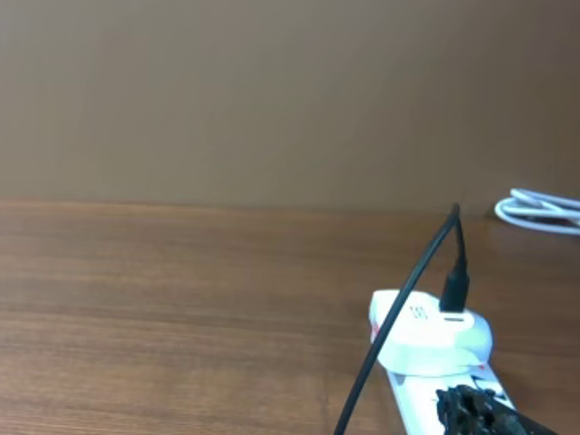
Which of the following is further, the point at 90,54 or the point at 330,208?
the point at 330,208

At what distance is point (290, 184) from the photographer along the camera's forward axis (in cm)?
64.3

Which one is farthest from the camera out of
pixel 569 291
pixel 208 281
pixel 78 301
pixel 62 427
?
pixel 569 291

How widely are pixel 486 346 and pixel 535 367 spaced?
0.277 ft

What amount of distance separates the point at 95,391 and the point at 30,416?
0.04 m

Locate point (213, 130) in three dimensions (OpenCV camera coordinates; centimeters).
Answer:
(-8.9, -10.0, 60.4)

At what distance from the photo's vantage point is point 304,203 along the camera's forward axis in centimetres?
65.6

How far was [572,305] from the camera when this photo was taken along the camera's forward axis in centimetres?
51.0

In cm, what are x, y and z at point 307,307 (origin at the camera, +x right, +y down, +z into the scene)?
(1.3, 7.7, 46.2)

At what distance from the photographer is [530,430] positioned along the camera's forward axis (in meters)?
0.08

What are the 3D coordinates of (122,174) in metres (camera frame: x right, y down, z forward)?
(-0.203, -0.052, 0.615)

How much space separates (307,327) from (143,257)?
0.601 feet

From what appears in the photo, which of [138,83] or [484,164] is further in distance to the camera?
[484,164]

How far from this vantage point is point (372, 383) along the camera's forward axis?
15.11 inches

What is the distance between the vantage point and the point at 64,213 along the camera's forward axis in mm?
585

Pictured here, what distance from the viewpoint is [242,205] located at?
0.65 meters

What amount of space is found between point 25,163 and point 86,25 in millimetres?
184

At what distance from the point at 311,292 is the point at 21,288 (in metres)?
0.26

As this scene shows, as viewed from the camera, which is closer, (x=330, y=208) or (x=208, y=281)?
(x=208, y=281)

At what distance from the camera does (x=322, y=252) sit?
1.823 ft

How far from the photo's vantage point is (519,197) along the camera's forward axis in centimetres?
66.6

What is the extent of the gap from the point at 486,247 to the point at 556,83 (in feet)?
0.63

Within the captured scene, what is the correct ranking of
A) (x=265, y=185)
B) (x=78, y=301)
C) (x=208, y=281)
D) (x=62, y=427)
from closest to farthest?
1. (x=62, y=427)
2. (x=78, y=301)
3. (x=208, y=281)
4. (x=265, y=185)
